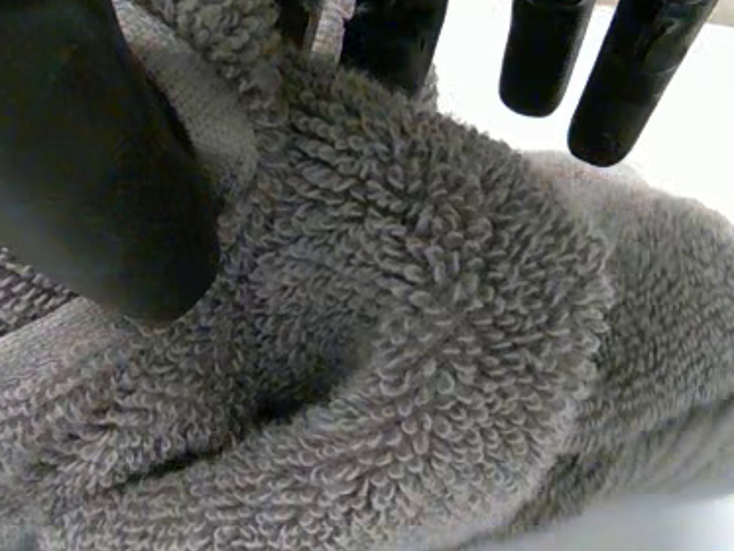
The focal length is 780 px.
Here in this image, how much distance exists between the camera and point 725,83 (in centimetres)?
54.1

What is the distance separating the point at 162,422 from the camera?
152 millimetres

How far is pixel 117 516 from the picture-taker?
0.16 m

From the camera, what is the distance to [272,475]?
15.4 centimetres

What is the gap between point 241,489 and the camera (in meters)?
0.15

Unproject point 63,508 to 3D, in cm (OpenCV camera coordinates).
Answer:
(-6.6, 5.1, 16.1)

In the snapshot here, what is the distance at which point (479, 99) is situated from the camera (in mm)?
521

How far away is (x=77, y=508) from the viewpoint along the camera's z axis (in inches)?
6.33

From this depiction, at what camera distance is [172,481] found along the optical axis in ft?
0.52

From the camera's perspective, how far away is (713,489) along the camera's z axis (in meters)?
0.23
